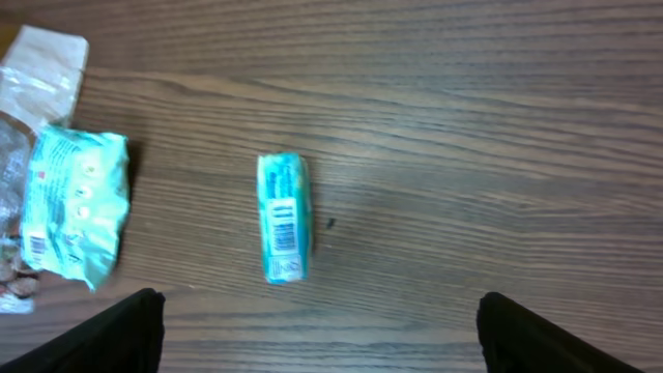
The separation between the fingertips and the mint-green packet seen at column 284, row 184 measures 107 millimetres.
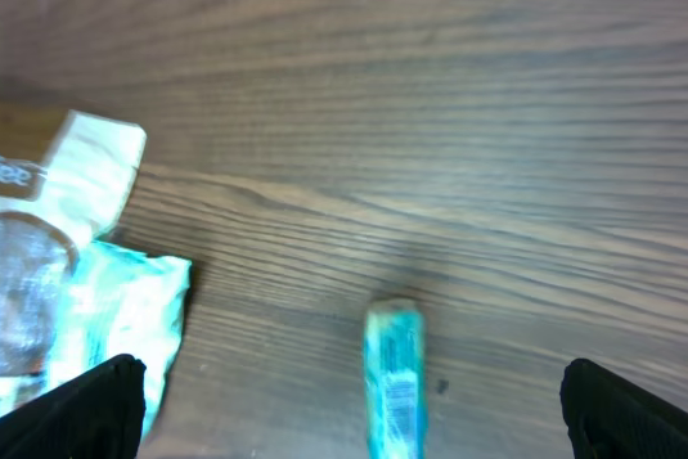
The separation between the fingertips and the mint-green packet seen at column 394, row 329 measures 94 millimetres.
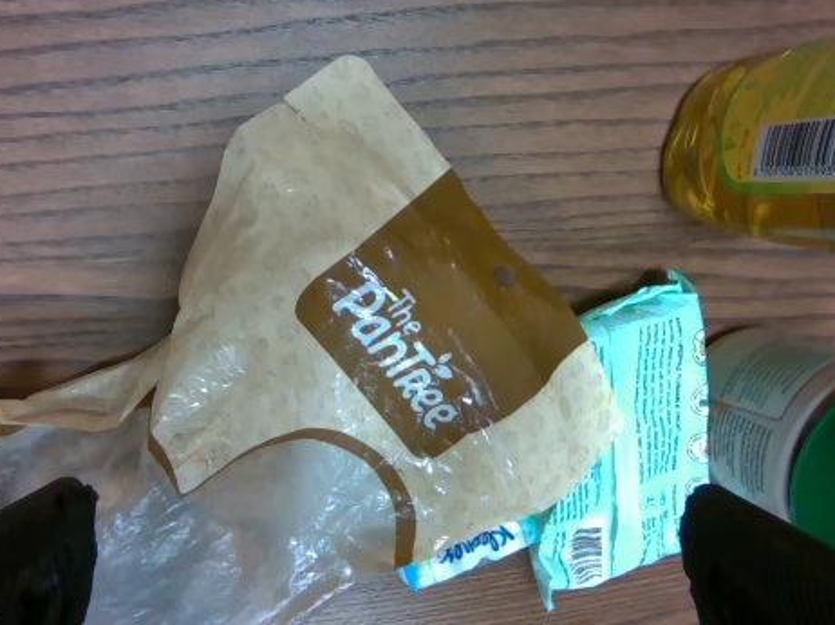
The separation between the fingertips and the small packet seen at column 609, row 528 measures 152 millimetres.
